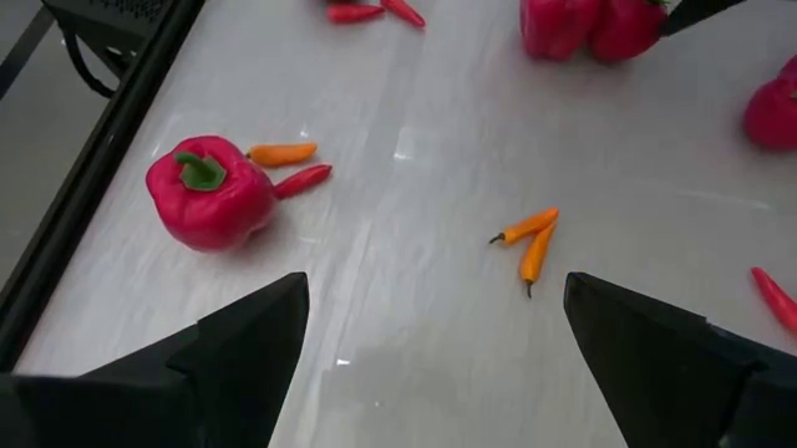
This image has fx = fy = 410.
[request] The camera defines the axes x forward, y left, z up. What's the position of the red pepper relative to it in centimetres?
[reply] (25.5, 12.2, 2.2)
